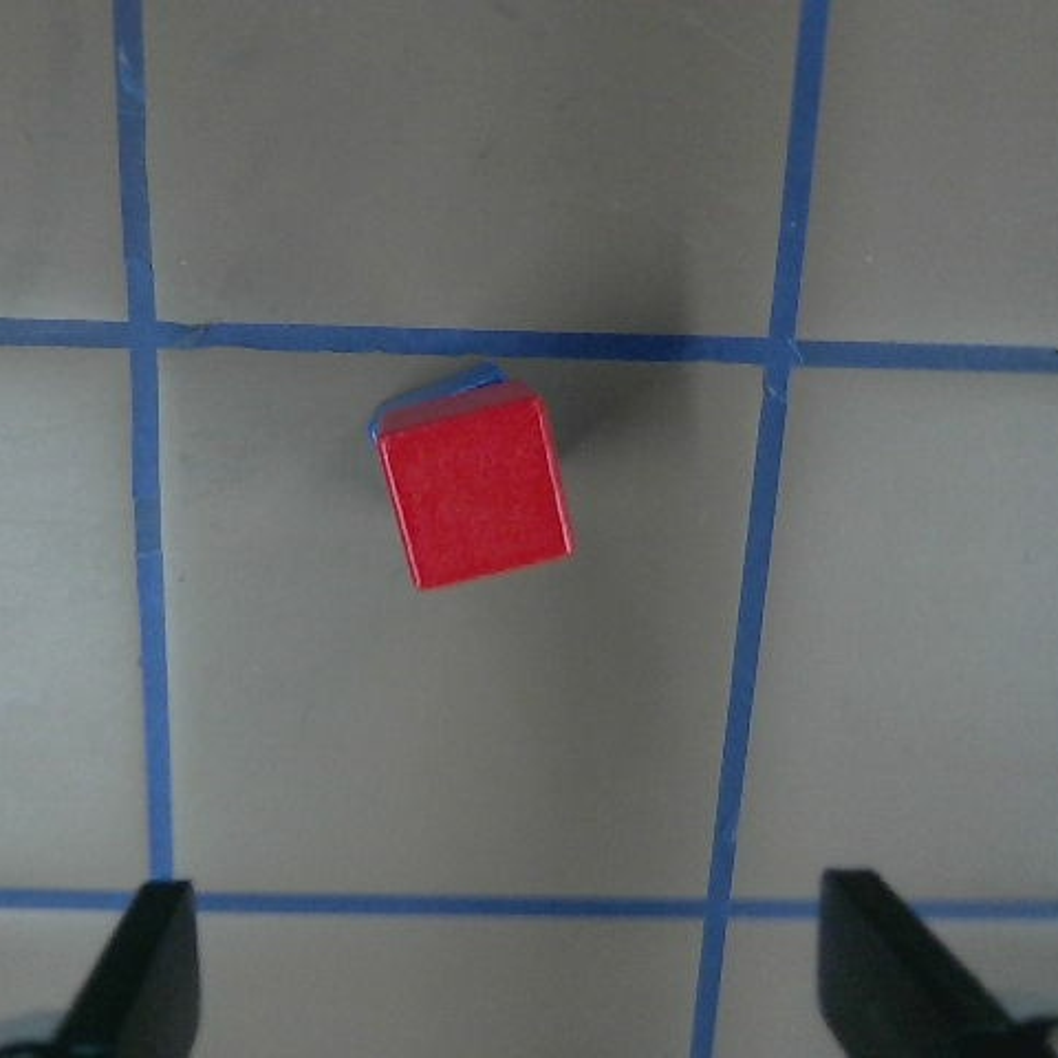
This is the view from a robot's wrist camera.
How wide is the red block near (468,457) from the gripper's point of view?
52 millimetres

